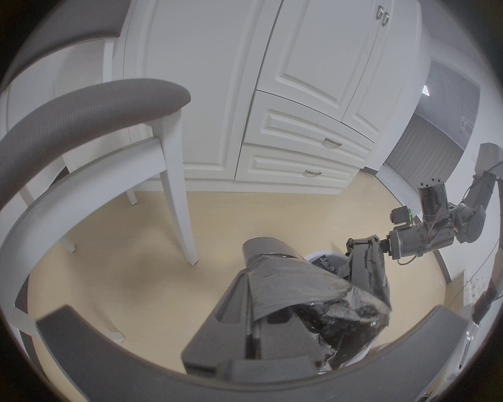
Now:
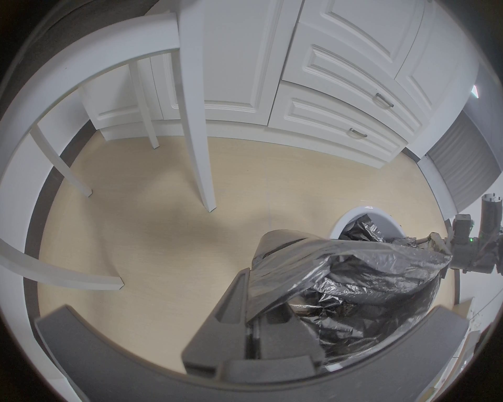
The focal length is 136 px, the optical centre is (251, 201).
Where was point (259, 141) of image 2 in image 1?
[228, 191]
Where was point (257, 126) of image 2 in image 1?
[225, 180]
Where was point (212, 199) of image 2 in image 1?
[195, 255]
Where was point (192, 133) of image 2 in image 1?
[179, 218]
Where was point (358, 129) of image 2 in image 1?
[313, 170]
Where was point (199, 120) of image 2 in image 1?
[184, 209]
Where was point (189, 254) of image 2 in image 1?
[180, 304]
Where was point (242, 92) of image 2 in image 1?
[211, 154]
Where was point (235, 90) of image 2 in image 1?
[205, 153]
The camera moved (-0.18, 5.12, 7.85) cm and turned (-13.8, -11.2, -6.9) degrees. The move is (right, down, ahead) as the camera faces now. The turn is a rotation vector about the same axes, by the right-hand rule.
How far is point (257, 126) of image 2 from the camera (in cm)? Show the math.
Same point in image 1: (225, 180)
Lens distortion: too large to triangulate
Depth: about 48.8 cm
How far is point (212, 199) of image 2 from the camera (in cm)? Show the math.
Same point in image 1: (195, 255)
Lens distortion: too large to triangulate
Depth: about 33.4 cm
